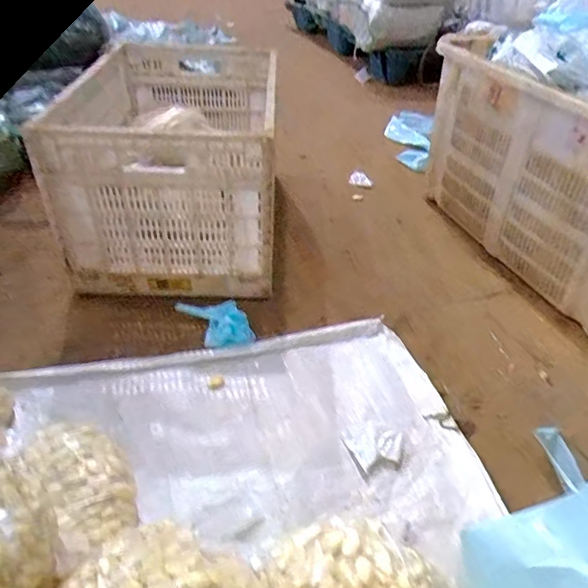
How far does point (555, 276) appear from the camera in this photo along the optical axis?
899mm

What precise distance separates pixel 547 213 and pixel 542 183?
0.052m

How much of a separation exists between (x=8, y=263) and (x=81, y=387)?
1.154ft

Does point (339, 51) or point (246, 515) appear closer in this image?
point (246, 515)

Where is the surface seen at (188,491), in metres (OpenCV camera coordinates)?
(-0.130, 0.243, 0.609)

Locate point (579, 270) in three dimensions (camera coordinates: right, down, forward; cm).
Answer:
(48.4, -4.0, 83.7)

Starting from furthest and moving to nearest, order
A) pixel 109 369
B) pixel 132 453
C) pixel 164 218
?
1. pixel 164 218
2. pixel 109 369
3. pixel 132 453

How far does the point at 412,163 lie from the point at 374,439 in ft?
3.195

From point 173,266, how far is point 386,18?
130.6 cm

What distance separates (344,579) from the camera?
1.520 feet

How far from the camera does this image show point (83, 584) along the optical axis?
0.448 m

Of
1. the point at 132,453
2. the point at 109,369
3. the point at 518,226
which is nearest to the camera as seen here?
the point at 132,453

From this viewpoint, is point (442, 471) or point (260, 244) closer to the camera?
point (442, 471)

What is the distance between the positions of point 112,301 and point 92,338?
9.1 centimetres

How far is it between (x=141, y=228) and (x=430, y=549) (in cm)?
62.5

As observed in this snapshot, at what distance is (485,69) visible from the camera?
965 mm

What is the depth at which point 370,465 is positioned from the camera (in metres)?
0.637

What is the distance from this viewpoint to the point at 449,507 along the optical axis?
0.609 m

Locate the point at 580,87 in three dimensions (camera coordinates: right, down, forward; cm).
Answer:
(46.6, -33.7, 80.5)

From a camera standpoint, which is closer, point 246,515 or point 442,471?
point 246,515

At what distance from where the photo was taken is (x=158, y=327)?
0.842m

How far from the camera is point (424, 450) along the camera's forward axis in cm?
67.0

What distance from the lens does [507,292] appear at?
0.934 meters
